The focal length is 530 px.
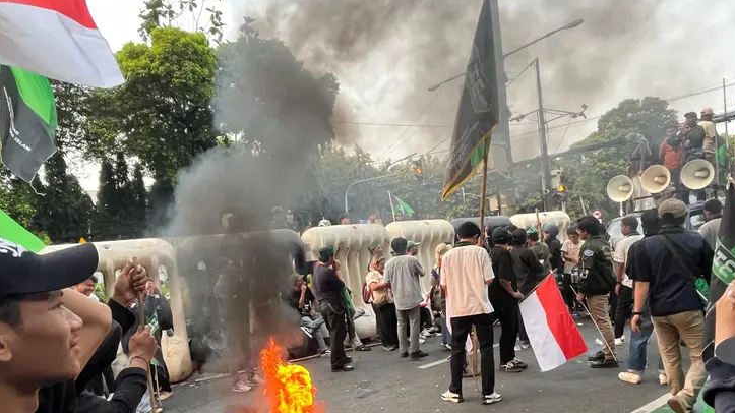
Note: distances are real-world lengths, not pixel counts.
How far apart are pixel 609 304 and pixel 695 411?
465 cm

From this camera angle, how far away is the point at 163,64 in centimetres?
1388

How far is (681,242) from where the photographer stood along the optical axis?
187 inches

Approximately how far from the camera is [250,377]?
6.73 metres

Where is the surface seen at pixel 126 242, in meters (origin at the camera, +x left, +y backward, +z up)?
(3.38, -7.30, -0.51)

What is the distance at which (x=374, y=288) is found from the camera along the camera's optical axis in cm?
867

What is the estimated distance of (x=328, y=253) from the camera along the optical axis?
7.72 metres

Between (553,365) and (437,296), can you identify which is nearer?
(553,365)

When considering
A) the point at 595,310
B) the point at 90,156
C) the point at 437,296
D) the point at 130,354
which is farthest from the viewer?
the point at 90,156

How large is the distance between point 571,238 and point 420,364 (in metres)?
3.41

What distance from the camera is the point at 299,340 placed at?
329 inches

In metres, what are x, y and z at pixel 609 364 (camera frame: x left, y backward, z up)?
(-2.92, -6.41, -1.91)

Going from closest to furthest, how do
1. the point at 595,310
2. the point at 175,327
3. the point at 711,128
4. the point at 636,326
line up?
the point at 636,326 → the point at 595,310 → the point at 175,327 → the point at 711,128

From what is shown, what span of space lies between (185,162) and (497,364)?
9.75 meters

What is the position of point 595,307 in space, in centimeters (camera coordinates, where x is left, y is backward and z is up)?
(-279, -651, -124)

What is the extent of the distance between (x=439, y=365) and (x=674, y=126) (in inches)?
367

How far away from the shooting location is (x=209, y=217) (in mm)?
6309

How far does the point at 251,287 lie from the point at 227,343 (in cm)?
108

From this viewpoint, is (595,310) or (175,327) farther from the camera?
(175,327)

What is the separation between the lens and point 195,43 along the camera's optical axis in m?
14.1

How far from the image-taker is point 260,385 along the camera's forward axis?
251 inches

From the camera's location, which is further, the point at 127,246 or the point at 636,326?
the point at 127,246

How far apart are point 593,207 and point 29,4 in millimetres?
34266
